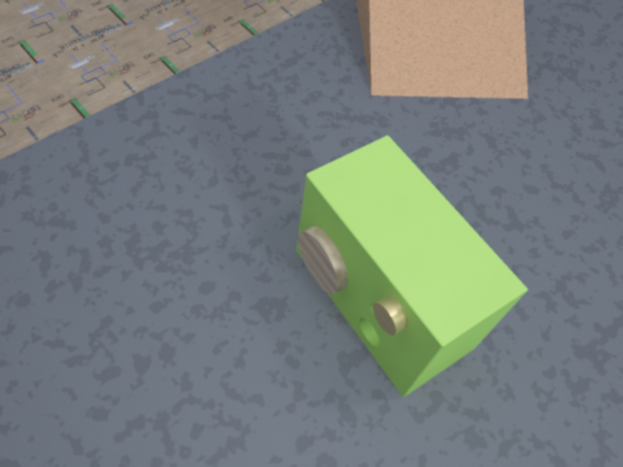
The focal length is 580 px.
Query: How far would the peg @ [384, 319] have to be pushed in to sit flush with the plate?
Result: 7 mm
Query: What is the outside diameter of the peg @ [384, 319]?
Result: 17 mm
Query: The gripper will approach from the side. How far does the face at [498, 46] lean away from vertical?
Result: 63 deg
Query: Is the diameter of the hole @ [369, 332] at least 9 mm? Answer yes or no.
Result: yes
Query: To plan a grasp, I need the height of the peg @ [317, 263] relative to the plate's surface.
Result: 7 mm
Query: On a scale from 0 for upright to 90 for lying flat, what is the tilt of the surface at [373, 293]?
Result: 0 deg
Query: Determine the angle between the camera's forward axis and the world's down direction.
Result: 32 deg
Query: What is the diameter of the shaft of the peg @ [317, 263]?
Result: 38 mm
